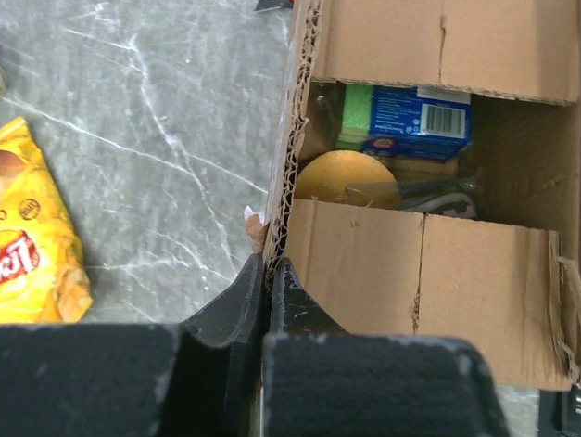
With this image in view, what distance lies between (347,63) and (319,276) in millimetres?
131

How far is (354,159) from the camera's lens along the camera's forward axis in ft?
1.063

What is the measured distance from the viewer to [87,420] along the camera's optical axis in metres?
0.029

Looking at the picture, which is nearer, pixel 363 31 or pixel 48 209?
pixel 363 31

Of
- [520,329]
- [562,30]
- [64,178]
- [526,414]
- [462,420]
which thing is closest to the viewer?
[462,420]

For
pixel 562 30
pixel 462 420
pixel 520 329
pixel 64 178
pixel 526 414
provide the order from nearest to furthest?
pixel 462 420 < pixel 520 329 < pixel 562 30 < pixel 526 414 < pixel 64 178

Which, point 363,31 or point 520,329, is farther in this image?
point 363,31

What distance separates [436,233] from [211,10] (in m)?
0.404

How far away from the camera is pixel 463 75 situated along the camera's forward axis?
221 mm

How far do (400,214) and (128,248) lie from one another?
0.317 meters

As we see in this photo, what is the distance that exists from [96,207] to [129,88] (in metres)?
0.150

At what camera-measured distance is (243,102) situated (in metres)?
0.431

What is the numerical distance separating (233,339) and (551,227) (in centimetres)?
22.9

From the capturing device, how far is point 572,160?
0.212 meters

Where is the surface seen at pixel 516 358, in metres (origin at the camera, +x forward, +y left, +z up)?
(0.196, -0.123, -0.076)

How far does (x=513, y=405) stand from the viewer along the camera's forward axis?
0.371 metres

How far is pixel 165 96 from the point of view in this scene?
0.436 metres

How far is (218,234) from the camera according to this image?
40.8cm

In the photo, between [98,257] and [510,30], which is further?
[98,257]

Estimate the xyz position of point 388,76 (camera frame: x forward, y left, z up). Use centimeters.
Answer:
(22.2, -6.0, 8.7)

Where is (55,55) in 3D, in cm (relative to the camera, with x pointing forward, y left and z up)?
(45.0, 29.6, 20.5)

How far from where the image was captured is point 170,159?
42.3 cm

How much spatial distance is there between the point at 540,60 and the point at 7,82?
21.95 inches
